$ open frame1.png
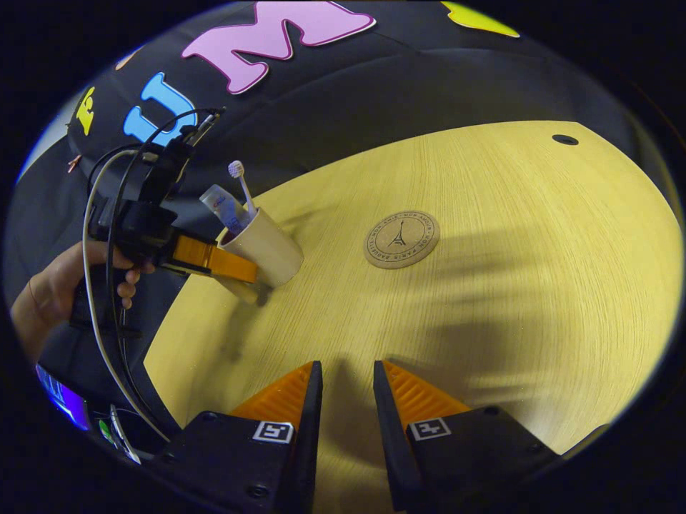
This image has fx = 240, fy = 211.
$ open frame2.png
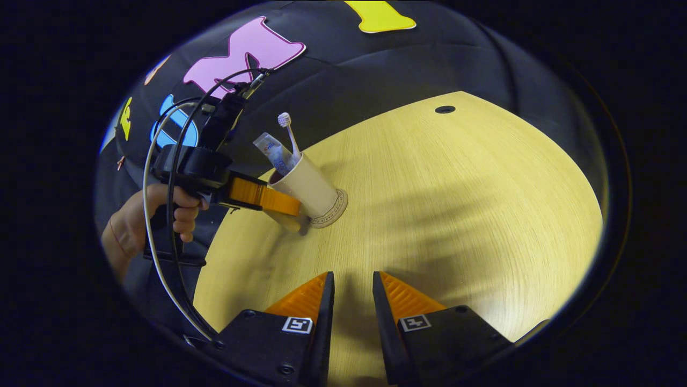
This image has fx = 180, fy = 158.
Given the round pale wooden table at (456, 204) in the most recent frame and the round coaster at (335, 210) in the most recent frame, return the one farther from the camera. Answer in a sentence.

That's the round coaster.

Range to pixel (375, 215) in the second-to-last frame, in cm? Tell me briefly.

Roughly 30.6 centimeters.

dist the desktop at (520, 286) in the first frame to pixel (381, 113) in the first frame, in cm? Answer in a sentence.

They're about 44.6 centimeters apart.

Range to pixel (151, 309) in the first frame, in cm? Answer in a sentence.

It's about 71.3 centimeters away.

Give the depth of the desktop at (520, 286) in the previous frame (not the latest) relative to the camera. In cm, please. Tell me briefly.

Maybe 14.1 centimeters.

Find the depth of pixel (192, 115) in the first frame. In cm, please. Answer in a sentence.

I'd say 38.5 centimeters.

